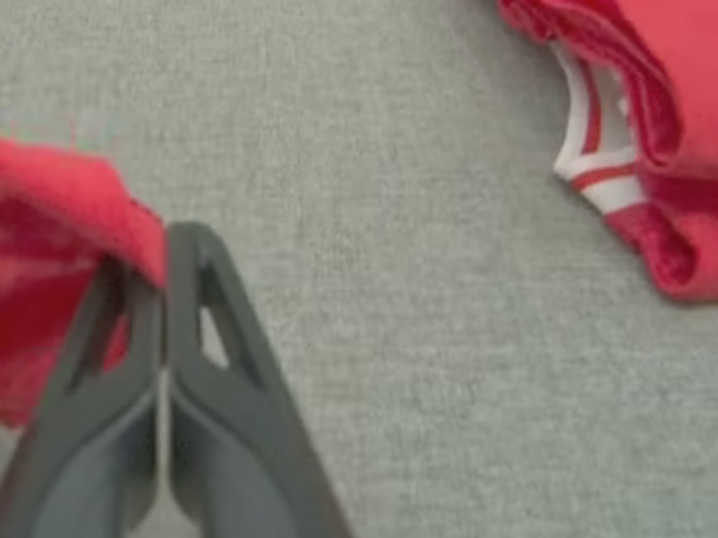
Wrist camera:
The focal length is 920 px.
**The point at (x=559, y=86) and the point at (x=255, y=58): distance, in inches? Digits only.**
3.3

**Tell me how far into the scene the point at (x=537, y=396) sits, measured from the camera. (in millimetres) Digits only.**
195

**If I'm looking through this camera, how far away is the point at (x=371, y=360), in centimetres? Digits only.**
19.4

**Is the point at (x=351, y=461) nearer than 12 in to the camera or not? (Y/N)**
Y

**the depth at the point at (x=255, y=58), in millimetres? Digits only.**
262

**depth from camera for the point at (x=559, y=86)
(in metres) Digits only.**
0.268

